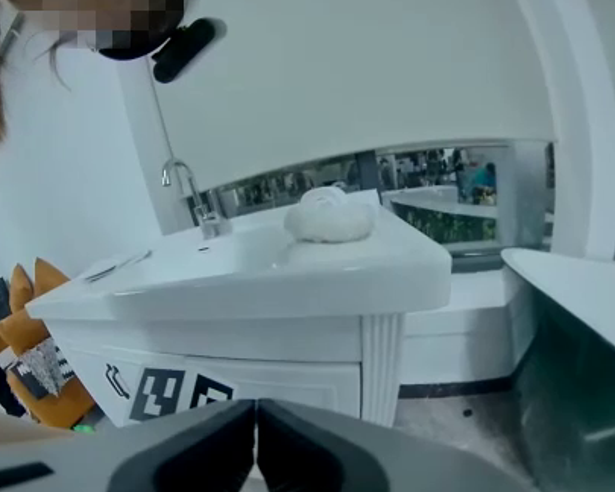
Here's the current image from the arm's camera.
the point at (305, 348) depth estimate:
26 centimetres
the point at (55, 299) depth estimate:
30 centimetres
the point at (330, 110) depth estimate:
74 centimetres
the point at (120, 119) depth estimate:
65 centimetres
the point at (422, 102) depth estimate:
69 centimetres
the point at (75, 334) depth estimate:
36 centimetres
